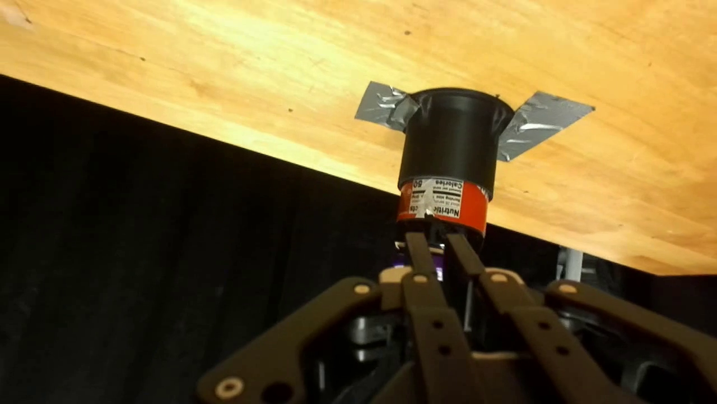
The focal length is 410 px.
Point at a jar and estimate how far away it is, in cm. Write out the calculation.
Location: (476, 210)
Endpoints: (398, 208), (485, 217)
Span in the image = √((485 − 398)² + (217 − 208)²) = 87 px
Real span ≈ 6.8 cm
Depth = focal length × real span / span in the image = 410 × 6.8 / 87 = 32.0 cm
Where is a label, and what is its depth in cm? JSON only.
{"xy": [449, 201], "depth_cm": 31.2}
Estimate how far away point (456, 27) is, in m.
0.26
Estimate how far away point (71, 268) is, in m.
0.59
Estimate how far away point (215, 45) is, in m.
0.32
